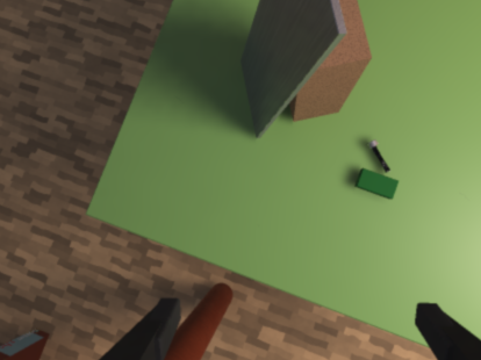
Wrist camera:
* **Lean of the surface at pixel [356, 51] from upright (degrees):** 90
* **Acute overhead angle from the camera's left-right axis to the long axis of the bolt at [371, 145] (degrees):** 63
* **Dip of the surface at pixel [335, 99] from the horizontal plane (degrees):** 90
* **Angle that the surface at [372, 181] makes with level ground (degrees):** 0
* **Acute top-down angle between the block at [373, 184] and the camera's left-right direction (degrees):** 21
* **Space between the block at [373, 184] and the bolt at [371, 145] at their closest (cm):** 0.5
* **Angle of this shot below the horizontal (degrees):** 81
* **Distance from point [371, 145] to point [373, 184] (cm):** 4.7
